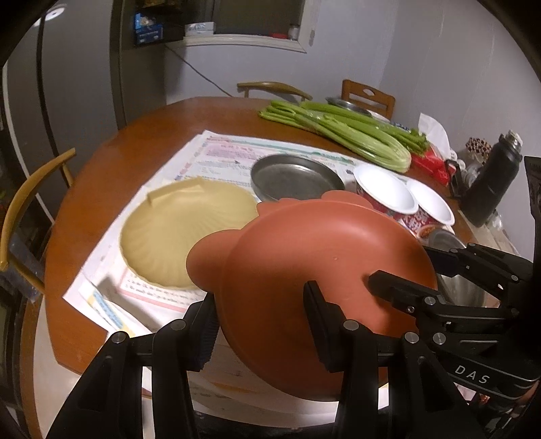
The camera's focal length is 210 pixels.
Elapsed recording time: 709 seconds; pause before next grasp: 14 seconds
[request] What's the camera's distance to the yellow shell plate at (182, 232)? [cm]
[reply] 21.3 centimetres.
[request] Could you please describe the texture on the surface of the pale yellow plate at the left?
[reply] Shell-like radiating ridges
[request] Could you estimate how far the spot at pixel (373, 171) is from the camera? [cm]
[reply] 28.7 centimetres.
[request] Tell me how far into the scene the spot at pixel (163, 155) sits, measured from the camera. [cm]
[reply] 32.7 centimetres, roughly.
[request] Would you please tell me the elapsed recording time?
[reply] 709 seconds
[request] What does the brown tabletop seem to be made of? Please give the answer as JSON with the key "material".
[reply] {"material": "wood"}
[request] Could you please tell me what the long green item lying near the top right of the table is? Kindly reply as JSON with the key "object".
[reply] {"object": "bunch of celery"}
